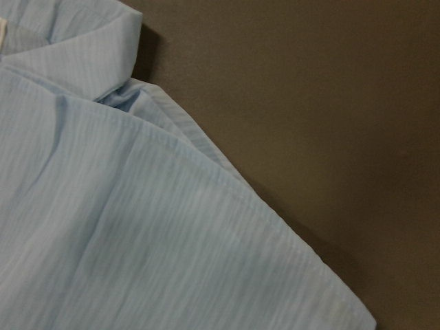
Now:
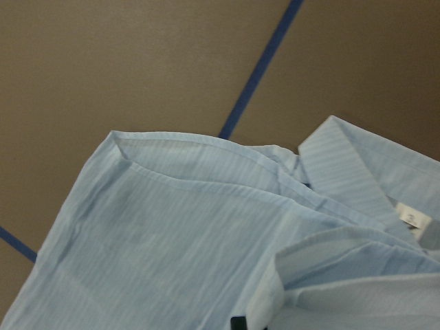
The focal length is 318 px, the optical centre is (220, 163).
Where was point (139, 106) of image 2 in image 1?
out of view
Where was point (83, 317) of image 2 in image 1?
out of view
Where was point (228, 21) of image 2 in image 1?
out of view
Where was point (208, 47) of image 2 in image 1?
out of view
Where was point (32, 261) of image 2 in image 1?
out of view
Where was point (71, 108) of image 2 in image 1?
out of view
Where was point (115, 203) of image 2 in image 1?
out of view
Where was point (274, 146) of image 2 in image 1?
out of view
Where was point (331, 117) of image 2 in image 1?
out of view
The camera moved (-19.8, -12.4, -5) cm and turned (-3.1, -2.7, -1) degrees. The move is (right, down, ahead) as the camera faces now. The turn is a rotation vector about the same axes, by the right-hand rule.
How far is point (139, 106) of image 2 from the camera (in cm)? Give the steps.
In image 1: out of view, so can't triangulate
Depth by eye ≈ 30.5 cm
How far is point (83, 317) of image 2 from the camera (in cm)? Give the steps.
In image 1: out of view, so can't triangulate
Depth by eye ≈ 30.3 cm
